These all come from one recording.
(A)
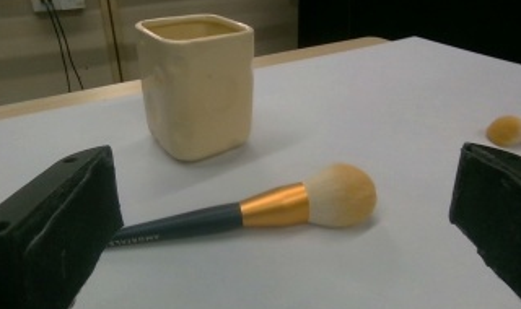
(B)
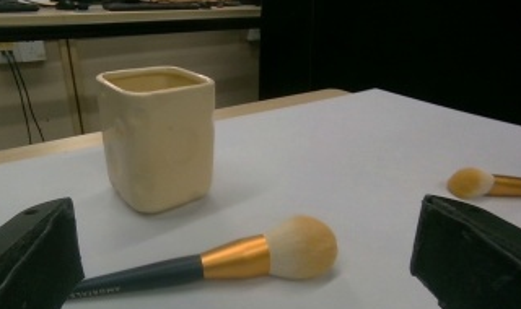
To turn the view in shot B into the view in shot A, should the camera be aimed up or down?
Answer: down
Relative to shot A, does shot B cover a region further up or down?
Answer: up
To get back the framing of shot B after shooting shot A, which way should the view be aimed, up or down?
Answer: up
